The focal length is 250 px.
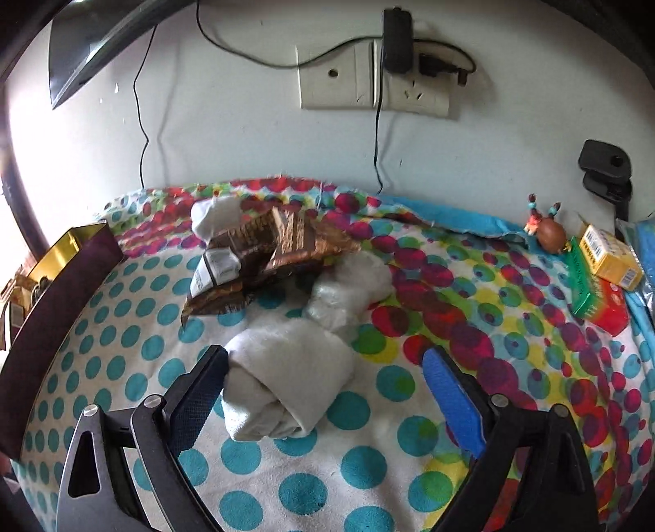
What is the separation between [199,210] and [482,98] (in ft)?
1.04

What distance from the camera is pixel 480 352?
14.6 centimetres

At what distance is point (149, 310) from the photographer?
0.623 feet

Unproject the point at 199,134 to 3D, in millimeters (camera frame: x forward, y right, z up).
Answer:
(298, -191, 216)

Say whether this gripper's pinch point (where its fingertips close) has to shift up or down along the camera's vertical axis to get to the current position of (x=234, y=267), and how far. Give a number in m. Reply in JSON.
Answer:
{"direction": "up", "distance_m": 0.043}

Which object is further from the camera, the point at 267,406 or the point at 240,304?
the point at 240,304

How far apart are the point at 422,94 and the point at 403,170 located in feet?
0.33

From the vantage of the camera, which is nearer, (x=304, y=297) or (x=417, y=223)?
(x=304, y=297)

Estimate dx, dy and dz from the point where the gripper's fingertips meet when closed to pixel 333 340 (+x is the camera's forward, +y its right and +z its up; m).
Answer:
(0.001, 0.002, 0.004)

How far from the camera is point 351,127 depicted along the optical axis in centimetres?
25.7

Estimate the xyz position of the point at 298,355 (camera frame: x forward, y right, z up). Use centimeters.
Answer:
(11.5, -1.3, -3.7)

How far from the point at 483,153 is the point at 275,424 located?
0.33 metres

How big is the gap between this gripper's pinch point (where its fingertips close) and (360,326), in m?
0.05

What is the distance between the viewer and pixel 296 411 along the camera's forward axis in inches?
4.02

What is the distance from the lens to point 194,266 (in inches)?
9.13

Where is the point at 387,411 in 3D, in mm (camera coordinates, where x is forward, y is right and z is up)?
(126, 34, -75)

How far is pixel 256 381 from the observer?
3.96 inches

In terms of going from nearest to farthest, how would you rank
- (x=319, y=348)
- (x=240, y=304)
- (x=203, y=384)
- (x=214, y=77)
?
(x=203, y=384) → (x=319, y=348) → (x=240, y=304) → (x=214, y=77)

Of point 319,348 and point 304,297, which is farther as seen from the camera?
point 304,297

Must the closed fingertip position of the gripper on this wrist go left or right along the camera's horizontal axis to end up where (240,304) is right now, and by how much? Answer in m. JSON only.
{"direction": "left", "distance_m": 0.056}

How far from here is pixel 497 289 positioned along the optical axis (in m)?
0.19

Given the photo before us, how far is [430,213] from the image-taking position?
0.27 metres

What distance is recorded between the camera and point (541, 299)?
171 mm

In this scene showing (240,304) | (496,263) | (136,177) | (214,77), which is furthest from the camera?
(136,177)

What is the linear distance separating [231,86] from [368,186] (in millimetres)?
232

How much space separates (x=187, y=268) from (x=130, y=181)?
37.2cm

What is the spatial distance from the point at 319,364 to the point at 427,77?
28.5 centimetres
